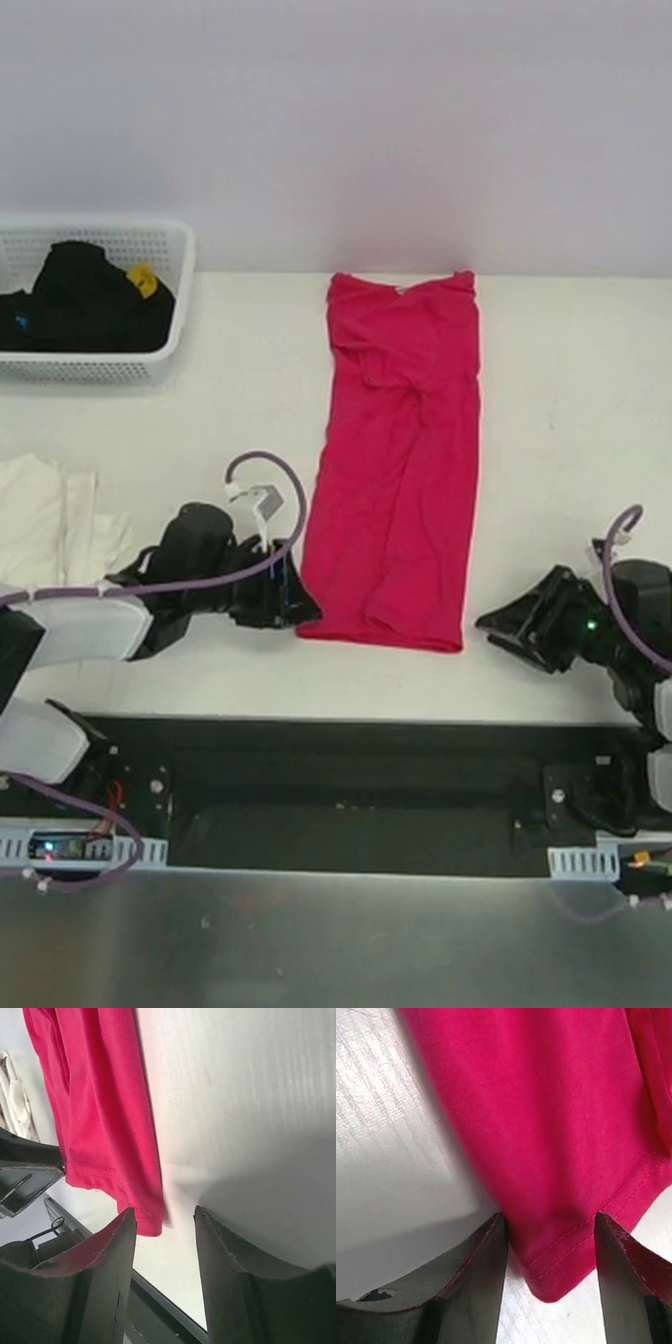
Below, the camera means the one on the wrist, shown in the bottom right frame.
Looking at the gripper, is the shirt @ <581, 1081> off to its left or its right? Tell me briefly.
I'd say right.
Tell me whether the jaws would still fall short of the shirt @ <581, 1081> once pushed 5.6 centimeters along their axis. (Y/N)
N
